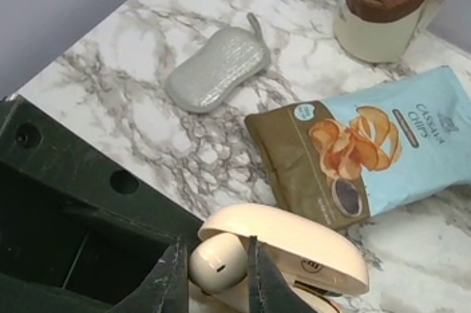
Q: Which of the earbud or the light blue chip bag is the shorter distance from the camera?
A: the earbud
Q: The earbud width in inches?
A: about 0.7 inches
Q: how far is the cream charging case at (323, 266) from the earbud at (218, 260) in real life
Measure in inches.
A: about 1.2 inches
